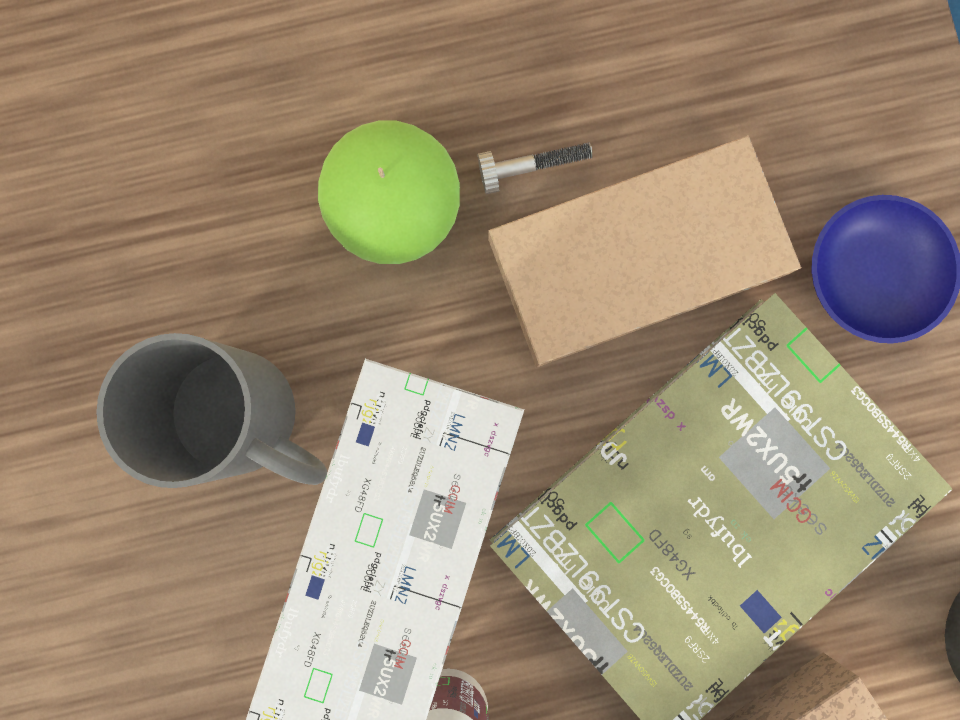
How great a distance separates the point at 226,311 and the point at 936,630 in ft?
1.500

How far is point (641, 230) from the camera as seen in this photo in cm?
50.6

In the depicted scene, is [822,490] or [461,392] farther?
[822,490]

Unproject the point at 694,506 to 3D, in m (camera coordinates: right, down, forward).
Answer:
(0.120, 0.082, 0.497)

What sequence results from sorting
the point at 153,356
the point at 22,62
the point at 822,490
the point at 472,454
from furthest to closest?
the point at 22,62 → the point at 822,490 → the point at 153,356 → the point at 472,454

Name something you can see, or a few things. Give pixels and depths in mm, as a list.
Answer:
- bolt [527,164]: 520 mm
- bowl [886,269]: 528 mm

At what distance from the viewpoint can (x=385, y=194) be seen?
46.3cm

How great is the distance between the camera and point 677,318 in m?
0.530

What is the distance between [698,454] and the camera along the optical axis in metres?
0.499

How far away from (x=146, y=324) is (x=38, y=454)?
0.324 feet

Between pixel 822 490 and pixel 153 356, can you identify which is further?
pixel 822 490

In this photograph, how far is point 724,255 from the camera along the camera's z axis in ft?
1.658

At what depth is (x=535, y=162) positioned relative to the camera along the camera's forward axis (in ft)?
1.707

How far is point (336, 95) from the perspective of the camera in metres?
0.540

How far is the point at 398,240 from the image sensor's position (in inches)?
18.66

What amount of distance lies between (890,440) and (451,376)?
0.826 ft

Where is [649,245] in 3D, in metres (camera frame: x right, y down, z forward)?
(0.096, -0.065, 0.506)

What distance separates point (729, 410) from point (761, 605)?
0.109 metres
